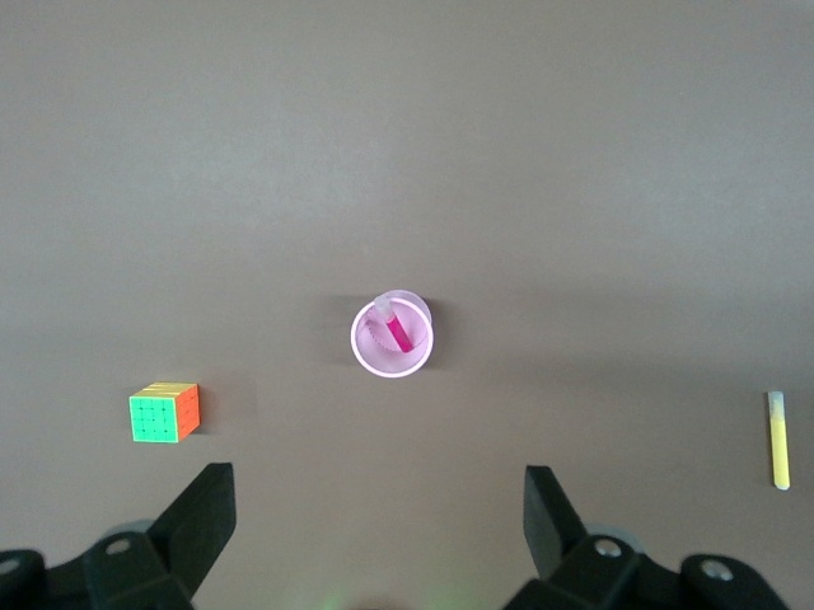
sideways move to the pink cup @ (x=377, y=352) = Left 3.1 centimeters
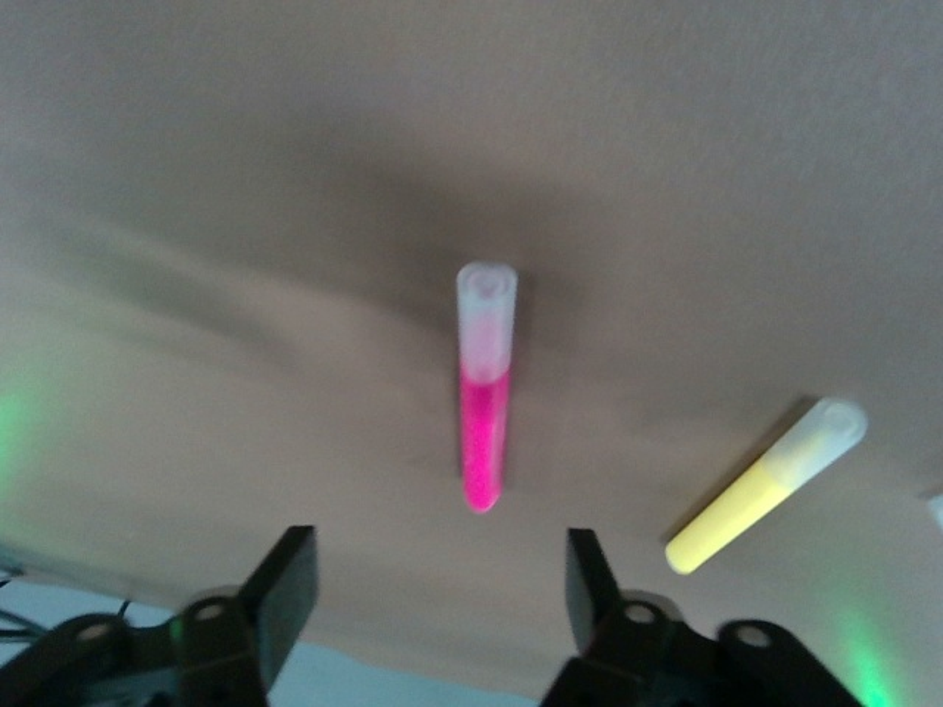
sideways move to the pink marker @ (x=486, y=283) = Right 1.3 centimeters
